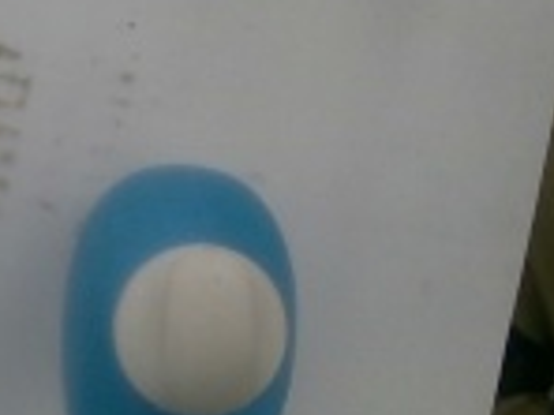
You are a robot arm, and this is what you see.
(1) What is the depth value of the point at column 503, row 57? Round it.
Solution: 38 cm
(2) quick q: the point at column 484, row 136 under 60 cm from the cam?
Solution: yes
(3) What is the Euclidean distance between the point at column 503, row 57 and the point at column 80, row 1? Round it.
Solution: 18 cm
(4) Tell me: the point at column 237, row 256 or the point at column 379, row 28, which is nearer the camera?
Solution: the point at column 237, row 256
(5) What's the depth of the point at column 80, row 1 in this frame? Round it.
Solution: 34 cm
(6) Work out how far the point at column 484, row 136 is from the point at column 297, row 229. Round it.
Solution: 9 cm
